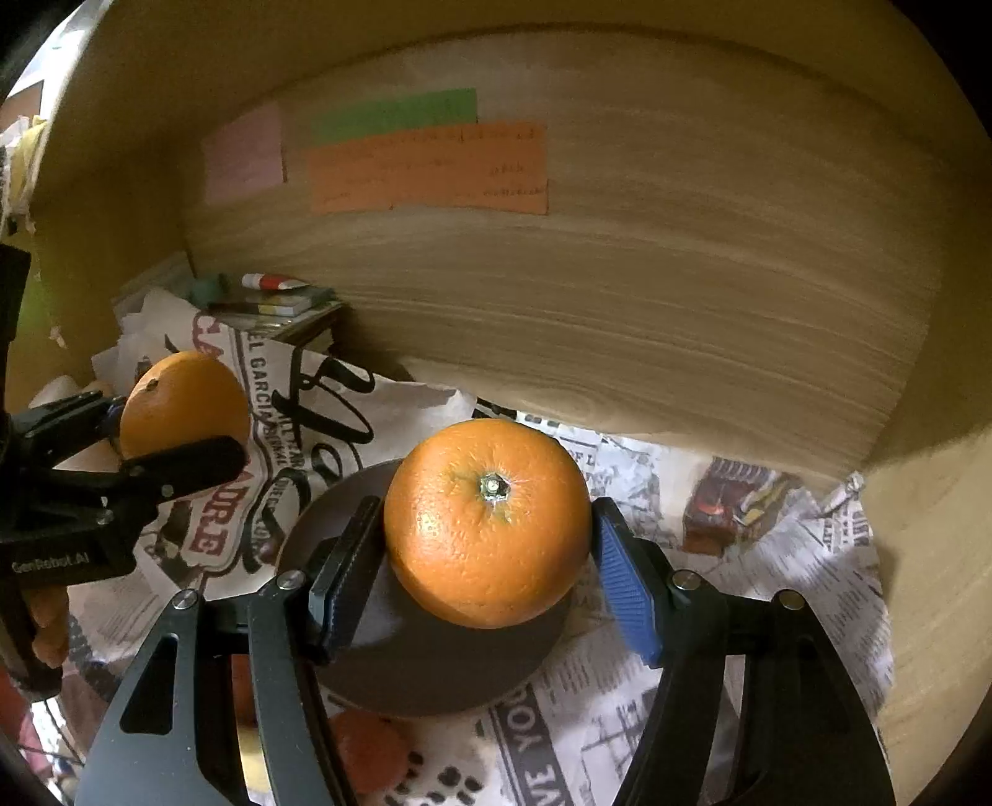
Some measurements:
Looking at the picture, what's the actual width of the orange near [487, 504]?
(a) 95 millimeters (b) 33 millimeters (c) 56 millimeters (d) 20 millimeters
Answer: c
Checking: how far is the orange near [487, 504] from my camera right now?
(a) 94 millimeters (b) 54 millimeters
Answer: a
